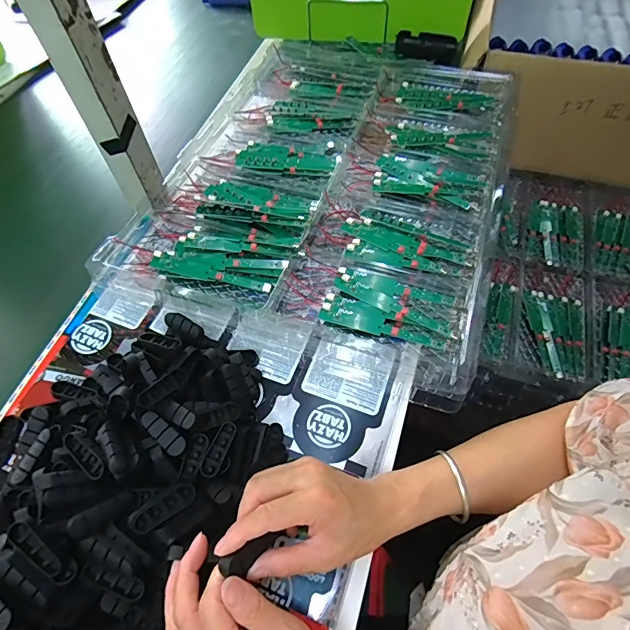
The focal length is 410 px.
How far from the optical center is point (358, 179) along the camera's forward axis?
1.867 feet

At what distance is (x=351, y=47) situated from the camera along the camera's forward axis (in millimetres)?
784

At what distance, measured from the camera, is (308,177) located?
0.57 meters

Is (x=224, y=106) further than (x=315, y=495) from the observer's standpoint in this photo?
Yes

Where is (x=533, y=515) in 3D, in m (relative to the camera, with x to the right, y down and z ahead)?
(0.137, 0.126, 0.255)

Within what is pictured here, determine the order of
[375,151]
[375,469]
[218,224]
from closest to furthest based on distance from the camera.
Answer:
[375,469] < [218,224] < [375,151]

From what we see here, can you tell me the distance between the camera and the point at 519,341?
59.8 cm

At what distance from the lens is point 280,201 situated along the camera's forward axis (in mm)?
537

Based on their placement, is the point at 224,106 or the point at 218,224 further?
the point at 224,106

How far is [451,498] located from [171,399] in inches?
10.07

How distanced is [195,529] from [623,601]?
0.28 m

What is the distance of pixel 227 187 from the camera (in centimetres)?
54.6

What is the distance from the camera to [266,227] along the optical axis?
0.51 meters

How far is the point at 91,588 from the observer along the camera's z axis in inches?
12.01

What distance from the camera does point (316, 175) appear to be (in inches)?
22.50

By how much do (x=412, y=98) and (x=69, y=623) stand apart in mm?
755

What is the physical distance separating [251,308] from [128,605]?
0.917 ft

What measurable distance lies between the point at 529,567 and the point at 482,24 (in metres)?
0.93

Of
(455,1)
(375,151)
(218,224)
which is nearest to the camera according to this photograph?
(218,224)

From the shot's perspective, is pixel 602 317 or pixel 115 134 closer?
pixel 115 134

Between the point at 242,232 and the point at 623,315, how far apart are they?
0.57m

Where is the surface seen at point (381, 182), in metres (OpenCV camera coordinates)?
(0.090, -0.179, 0.549)

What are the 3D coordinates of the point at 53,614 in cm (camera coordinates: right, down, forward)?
(-18.5, 21.2, 28.8)
